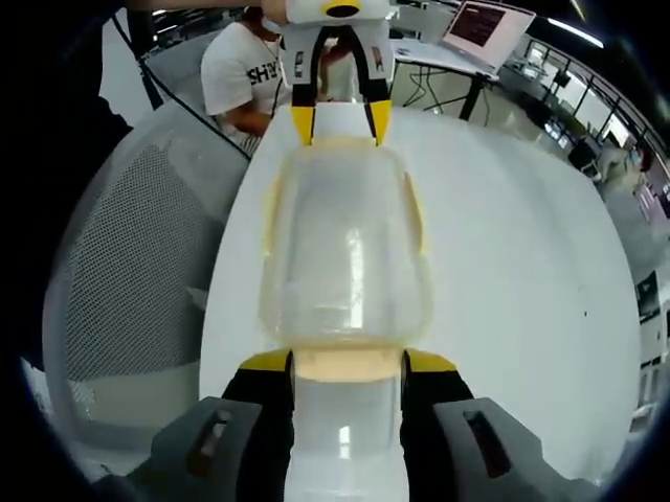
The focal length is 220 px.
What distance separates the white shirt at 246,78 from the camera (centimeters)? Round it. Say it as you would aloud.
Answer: Forty-two centimetres.
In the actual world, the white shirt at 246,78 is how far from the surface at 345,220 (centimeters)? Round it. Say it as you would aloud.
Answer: Fifty-six centimetres.
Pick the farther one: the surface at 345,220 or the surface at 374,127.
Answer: The surface at 345,220.
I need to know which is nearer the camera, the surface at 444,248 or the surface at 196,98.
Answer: The surface at 444,248.
